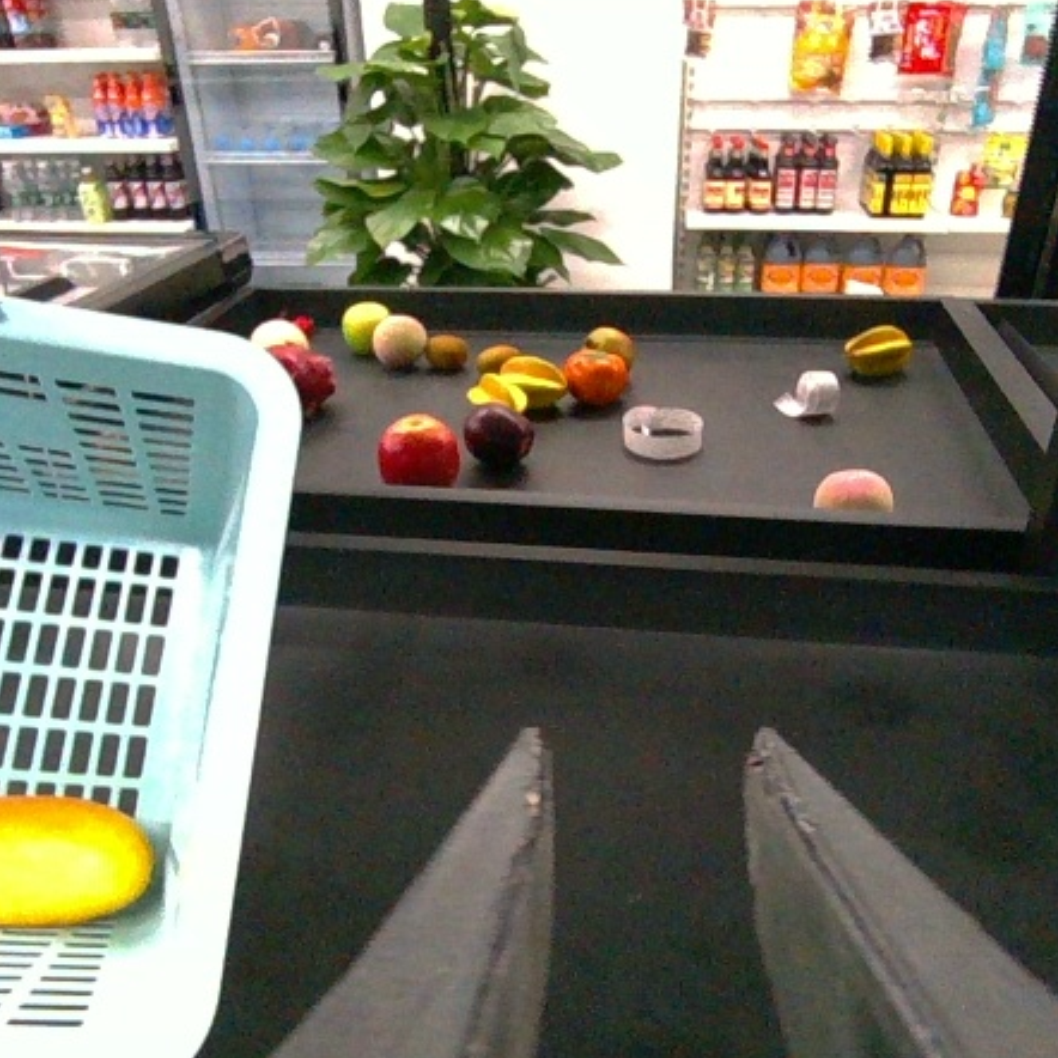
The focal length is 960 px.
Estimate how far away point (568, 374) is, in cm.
129.8
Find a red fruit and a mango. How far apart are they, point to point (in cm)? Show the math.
Red fruit: at (417, 448), depth ≈ 108.1 cm
Mango: at (17, 860), depth ≈ 42.9 cm
Gap across the image ≈ 26.5 cm
Depth gap = 108.1 - 42.9 = 65.2 cm
Distance = √(gap across the image² + depth gap²) = √(26.5² + 65.2²) = 70.4 cm
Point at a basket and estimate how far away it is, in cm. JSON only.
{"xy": [34, 496], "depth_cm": 50.0}
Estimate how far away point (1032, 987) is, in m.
0.065
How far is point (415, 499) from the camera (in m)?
0.940
